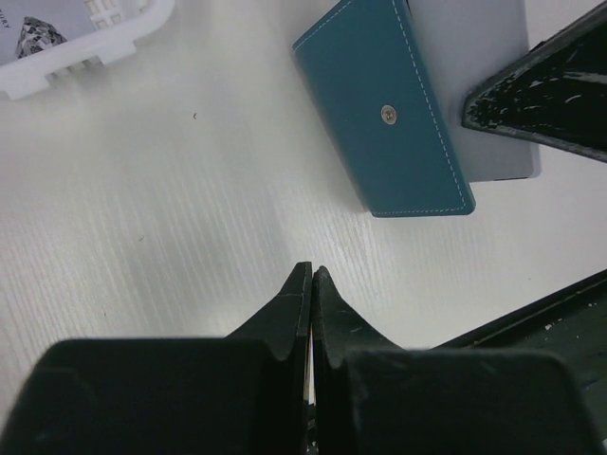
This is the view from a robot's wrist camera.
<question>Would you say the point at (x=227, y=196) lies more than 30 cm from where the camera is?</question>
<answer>No</answer>
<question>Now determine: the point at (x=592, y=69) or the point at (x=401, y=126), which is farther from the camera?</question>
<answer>point at (x=401, y=126)</answer>
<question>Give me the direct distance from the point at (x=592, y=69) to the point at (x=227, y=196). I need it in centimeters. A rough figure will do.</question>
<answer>16</answer>
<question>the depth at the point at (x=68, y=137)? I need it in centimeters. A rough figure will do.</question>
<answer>18</answer>
